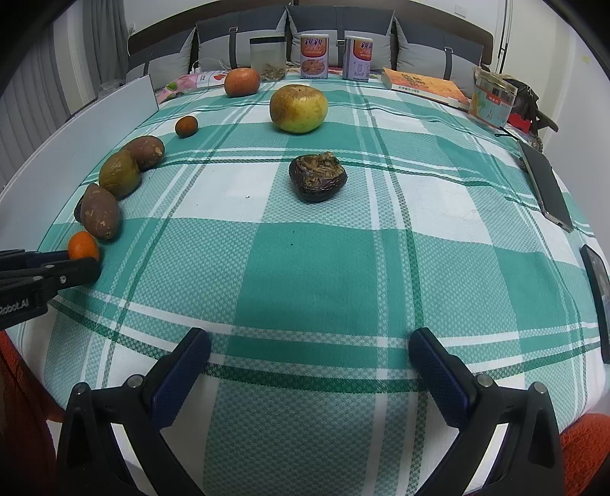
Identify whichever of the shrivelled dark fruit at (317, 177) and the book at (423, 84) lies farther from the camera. The book
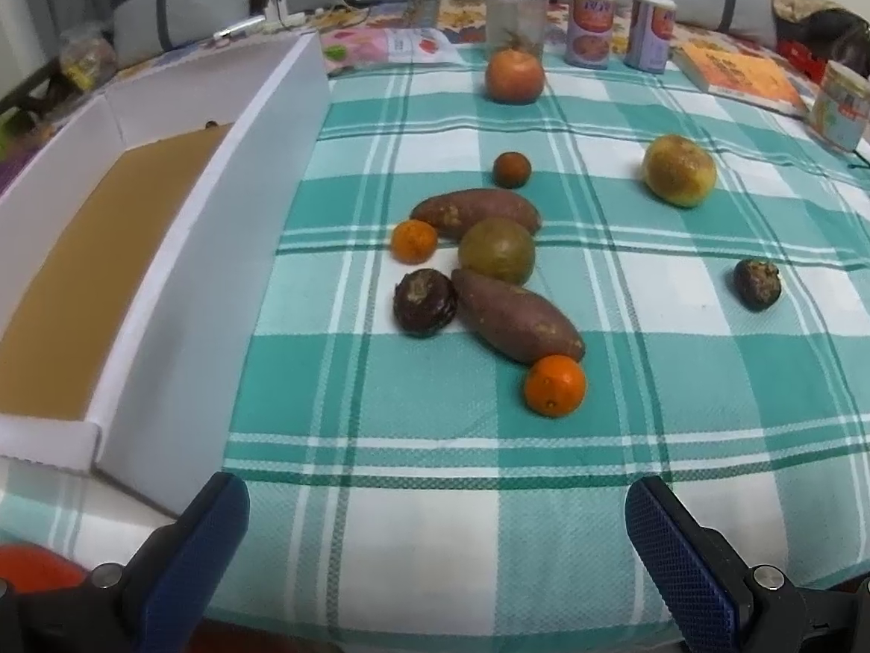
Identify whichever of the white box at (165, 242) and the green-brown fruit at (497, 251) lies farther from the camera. The green-brown fruit
